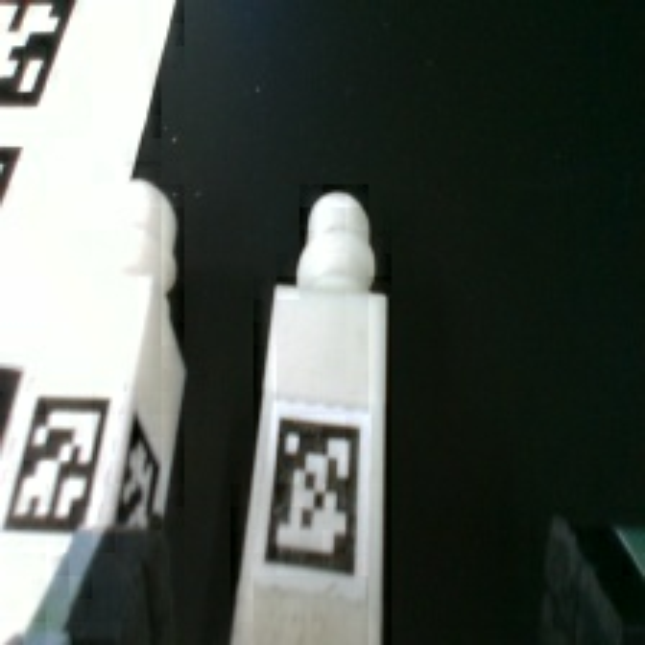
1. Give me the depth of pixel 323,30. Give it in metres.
0.21
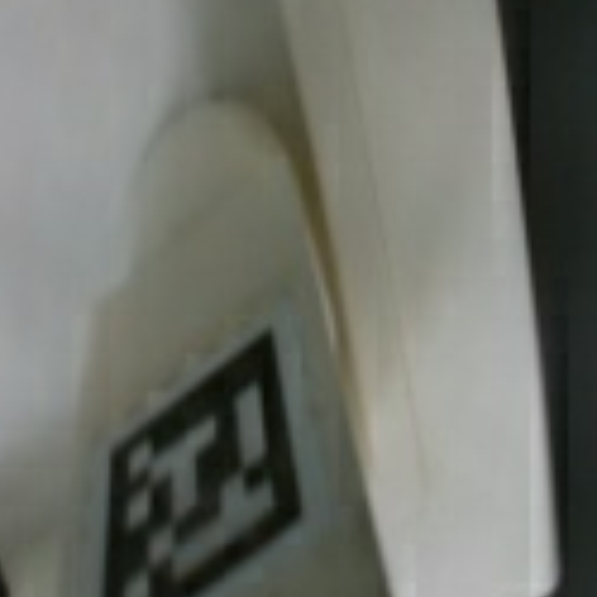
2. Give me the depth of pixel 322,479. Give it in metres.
0.07
